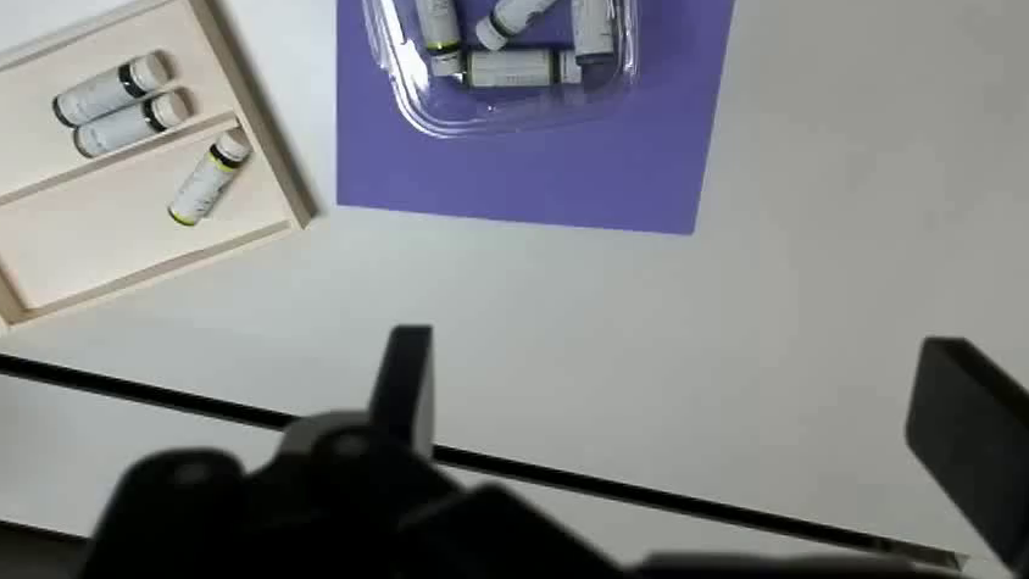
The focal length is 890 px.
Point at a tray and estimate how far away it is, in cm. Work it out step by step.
Position in the image: (79, 243)
Endpoints: (34, 42), (131, 288)
Size in pixels = √((131 - 34)² + (288 - 42)²) = 264 px
Real size ≈ 18.6 cm
Depth = focal length · real size / size in pixels = 890 · 18.6 / 264 = 62.7 cm
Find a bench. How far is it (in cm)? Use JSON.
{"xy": [884, 188], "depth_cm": 62.6}
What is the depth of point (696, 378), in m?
0.696
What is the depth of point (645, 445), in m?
0.724
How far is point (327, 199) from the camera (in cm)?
65.1
